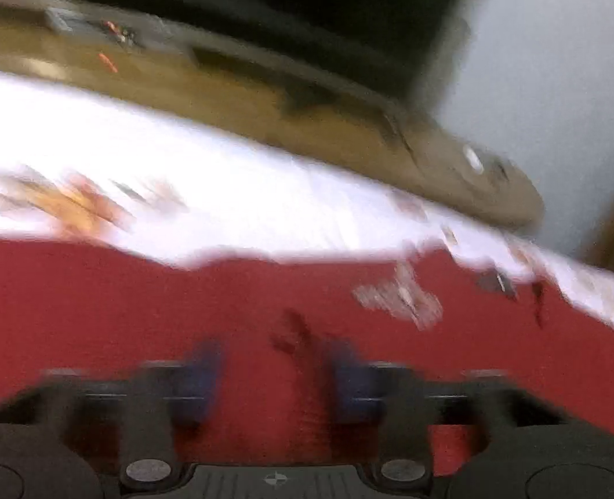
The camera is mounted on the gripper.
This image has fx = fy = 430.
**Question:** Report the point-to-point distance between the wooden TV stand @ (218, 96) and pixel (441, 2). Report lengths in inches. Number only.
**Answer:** 16.5

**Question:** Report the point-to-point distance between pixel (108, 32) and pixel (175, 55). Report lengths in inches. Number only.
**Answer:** 5.1

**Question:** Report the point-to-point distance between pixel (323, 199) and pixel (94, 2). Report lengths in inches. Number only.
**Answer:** 24.7

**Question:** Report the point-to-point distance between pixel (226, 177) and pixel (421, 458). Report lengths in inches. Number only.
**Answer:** 7.9

